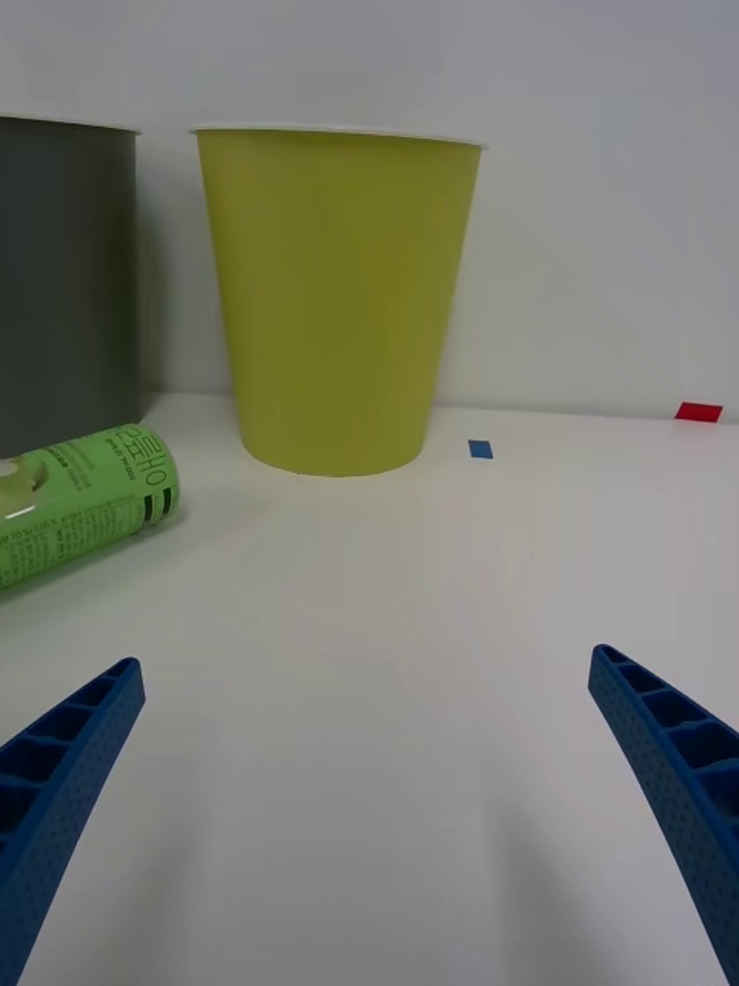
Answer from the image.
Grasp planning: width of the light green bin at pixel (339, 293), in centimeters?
16.8

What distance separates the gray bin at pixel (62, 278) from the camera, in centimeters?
41.5

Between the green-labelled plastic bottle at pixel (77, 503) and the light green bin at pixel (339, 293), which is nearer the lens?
green-labelled plastic bottle

